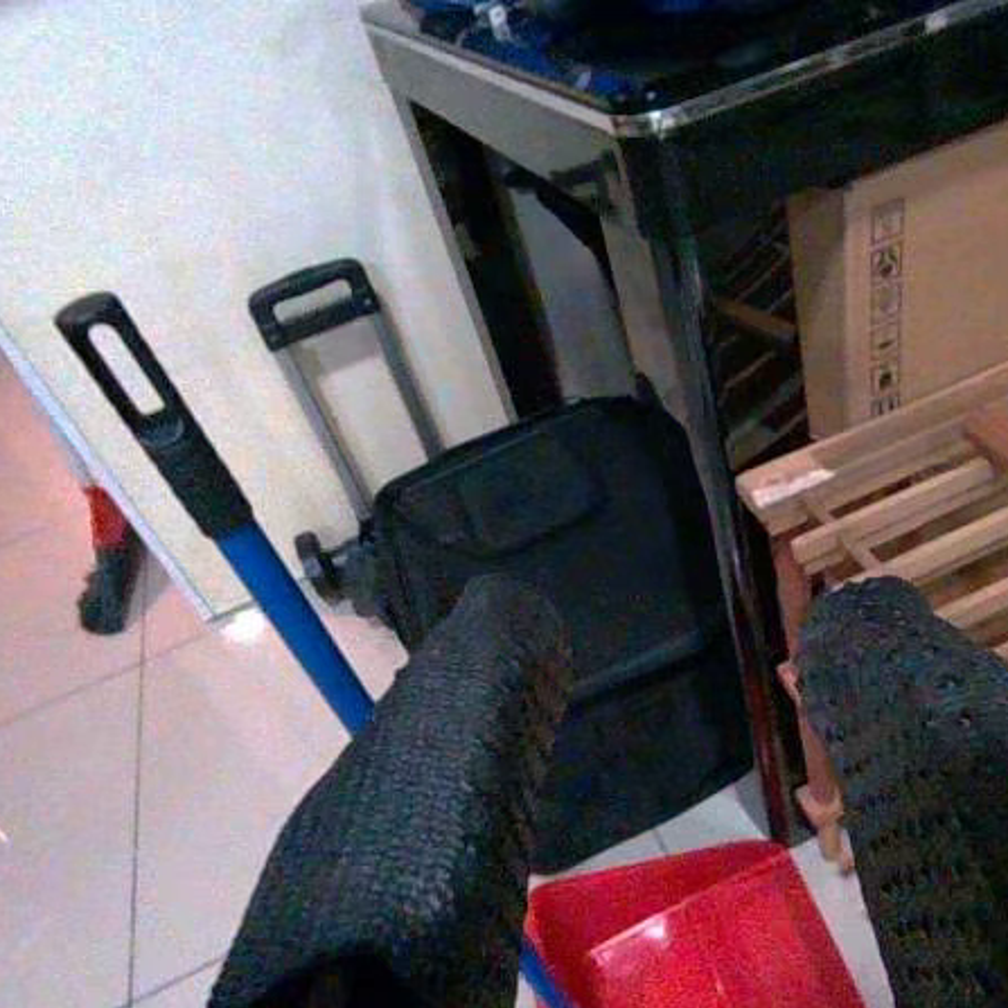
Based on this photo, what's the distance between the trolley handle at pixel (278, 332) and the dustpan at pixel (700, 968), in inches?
Somewhere around 33.1in.

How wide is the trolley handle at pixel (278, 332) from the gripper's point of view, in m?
That'd be about 0.072m.

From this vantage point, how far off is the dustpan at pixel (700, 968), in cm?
I'd estimate 81.8cm.

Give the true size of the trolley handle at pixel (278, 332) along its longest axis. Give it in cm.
Around 14.1cm long.

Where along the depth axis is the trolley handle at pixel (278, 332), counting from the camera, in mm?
1096mm or so.

